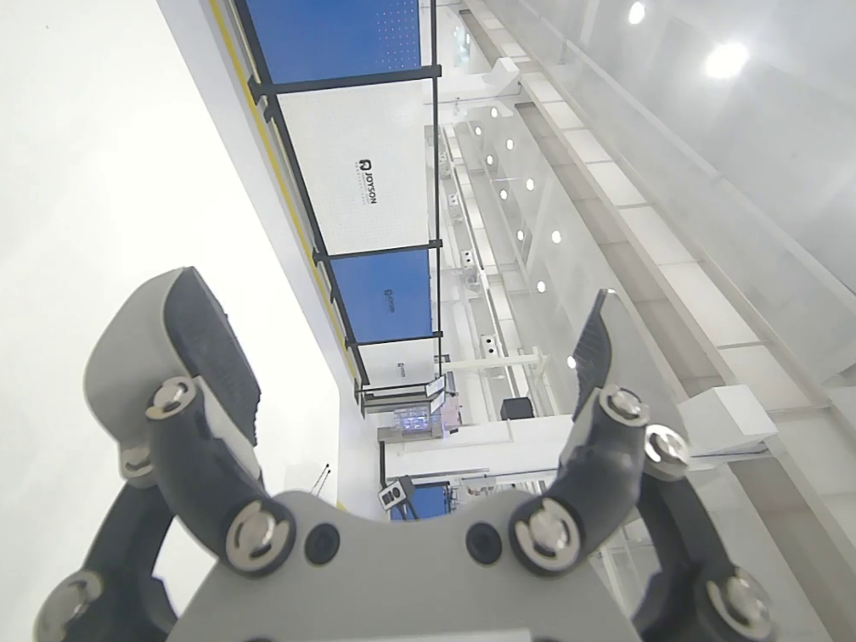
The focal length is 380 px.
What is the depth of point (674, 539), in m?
0.071
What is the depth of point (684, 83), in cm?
323.2
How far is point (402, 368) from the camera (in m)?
3.948
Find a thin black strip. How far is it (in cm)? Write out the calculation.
Location: (422, 73)
Endpoints: (258, 91), (441, 70)
Apparent span = sqrt((441 - 258)**2 + (91 - 70)**2) = 184 px
Actual span ~ 103.3 cm
Depth = focal length * actual span / apparent span = 380 * 103.3 / 184 = 213.3 cm
